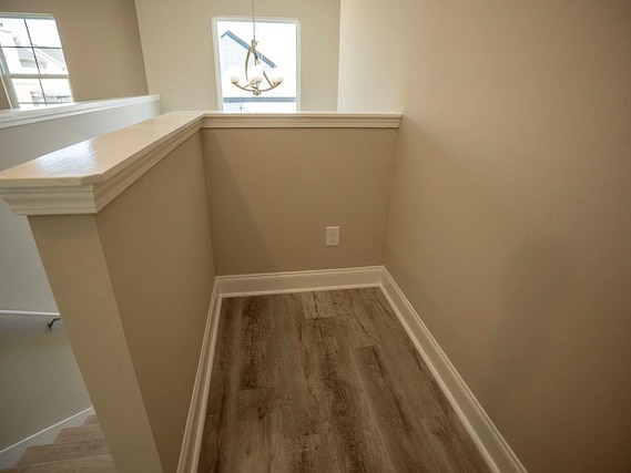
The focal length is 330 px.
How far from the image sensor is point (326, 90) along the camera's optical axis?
538cm

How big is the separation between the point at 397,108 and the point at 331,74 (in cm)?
401

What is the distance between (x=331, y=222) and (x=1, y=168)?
1.94 m

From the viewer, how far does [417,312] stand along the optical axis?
5.50ft

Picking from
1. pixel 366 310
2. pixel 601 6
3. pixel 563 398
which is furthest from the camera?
pixel 366 310

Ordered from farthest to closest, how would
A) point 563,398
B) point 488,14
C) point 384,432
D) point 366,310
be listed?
point 366,310 → point 384,432 → point 488,14 → point 563,398

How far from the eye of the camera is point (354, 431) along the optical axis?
1.24 metres

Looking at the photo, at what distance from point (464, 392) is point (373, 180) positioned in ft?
3.79

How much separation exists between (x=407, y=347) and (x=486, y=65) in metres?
1.26

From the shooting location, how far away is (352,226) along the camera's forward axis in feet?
6.60

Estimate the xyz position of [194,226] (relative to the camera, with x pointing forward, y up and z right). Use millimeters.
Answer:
(1408, 42, -512)

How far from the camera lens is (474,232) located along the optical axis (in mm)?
1184

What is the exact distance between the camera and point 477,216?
116 centimetres

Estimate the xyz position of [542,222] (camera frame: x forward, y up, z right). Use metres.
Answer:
(0.88, 0.04, 0.61)

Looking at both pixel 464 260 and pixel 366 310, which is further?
pixel 366 310

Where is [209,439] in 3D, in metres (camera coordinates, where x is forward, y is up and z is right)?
(1.21, -0.74, -0.39)

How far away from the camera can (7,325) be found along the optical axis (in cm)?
217

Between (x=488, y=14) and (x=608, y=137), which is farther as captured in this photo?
(x=488, y=14)

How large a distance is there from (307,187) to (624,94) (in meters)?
1.39

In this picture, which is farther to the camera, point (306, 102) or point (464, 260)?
point (306, 102)

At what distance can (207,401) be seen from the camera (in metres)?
1.35

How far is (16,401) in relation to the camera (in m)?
2.18

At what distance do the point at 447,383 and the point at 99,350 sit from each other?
131 centimetres
